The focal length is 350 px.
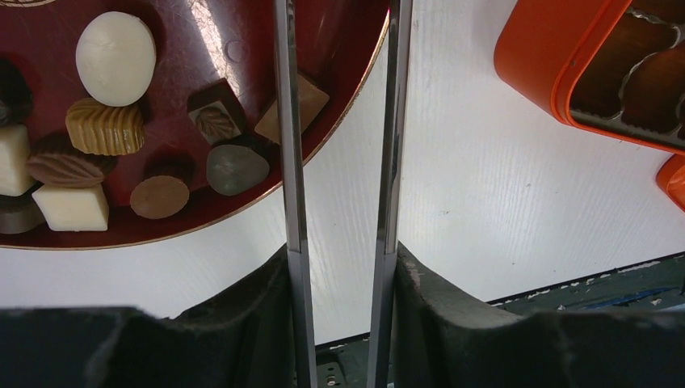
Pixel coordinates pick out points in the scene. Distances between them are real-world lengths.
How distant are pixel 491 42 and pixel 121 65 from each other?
0.588ft

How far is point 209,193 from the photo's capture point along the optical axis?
0.201m

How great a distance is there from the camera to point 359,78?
0.159m

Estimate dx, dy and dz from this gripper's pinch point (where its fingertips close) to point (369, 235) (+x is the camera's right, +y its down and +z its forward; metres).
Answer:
(0.018, 0.012, 0.115)

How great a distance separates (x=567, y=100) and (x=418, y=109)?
0.256 ft

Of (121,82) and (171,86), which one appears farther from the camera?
(171,86)

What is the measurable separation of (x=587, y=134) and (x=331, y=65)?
0.621ft

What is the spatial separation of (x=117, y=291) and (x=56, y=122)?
5.50 inches

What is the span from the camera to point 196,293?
271 millimetres

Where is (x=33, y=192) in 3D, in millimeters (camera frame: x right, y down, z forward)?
(-160, -1, 176)

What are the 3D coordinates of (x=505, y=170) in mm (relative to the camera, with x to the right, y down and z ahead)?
(112, -18, 247)

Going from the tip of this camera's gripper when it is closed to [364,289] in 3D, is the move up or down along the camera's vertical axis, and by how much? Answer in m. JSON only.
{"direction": "down", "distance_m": 0.064}

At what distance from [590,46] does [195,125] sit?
184 mm

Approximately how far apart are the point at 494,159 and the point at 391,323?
16.9cm

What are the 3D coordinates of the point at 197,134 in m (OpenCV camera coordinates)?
(-0.081, -0.033, 0.187)

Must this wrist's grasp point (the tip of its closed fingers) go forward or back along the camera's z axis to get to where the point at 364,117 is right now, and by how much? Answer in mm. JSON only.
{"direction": "forward", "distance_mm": 53}

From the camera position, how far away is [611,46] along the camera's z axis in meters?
0.167

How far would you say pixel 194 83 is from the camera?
17.0 centimetres

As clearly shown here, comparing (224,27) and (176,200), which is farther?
(176,200)

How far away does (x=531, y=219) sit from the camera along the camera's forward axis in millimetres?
287

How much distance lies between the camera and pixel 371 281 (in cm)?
30.2

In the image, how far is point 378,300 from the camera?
110mm

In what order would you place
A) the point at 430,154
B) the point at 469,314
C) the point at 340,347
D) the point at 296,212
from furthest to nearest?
the point at 340,347 > the point at 430,154 > the point at 296,212 > the point at 469,314

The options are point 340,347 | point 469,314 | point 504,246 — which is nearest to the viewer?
point 469,314

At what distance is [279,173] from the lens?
18.7 centimetres

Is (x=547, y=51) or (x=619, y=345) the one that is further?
(x=547, y=51)

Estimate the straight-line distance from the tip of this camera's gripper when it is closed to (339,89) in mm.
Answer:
72
